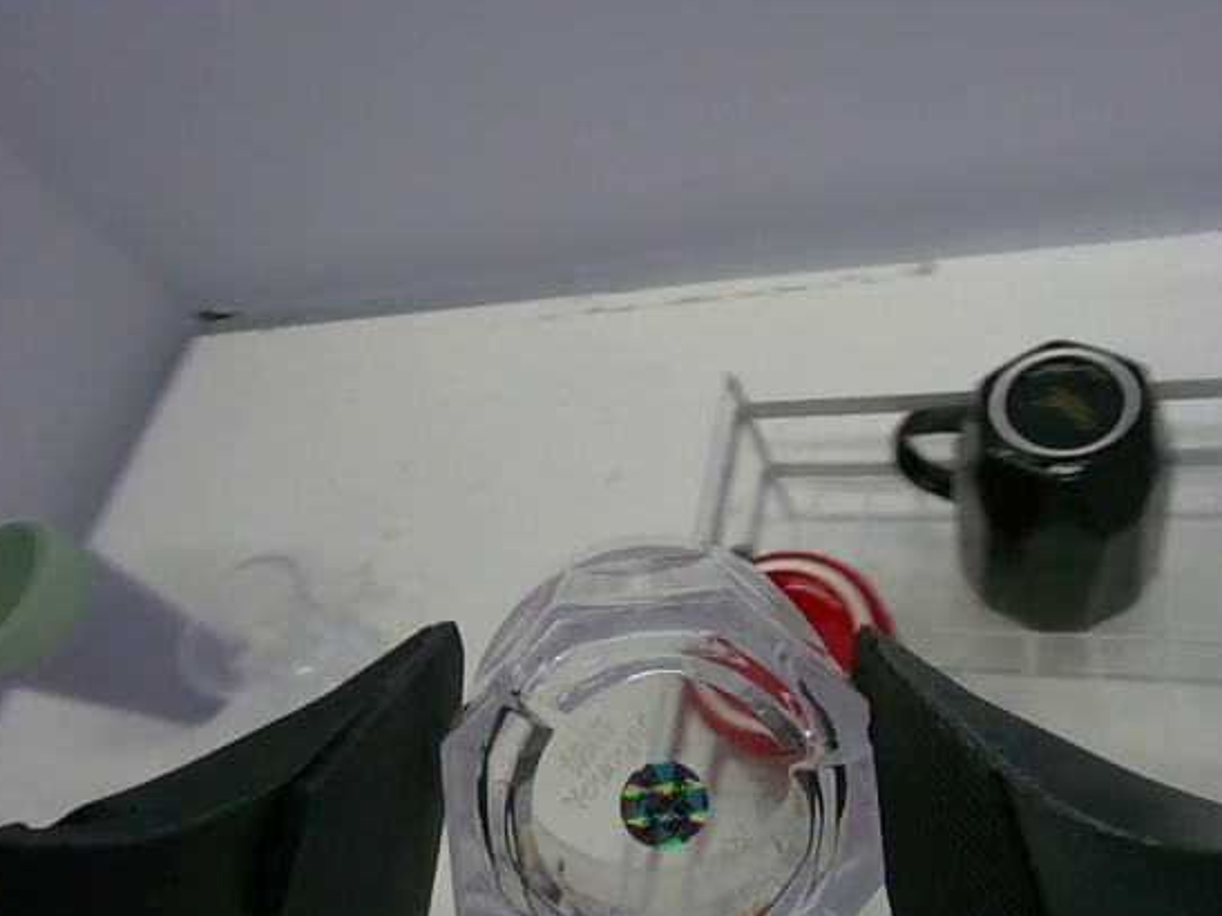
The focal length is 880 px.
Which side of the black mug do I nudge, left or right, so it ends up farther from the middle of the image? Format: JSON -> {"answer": "left"}
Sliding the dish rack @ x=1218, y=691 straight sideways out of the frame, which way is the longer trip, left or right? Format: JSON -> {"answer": "left"}
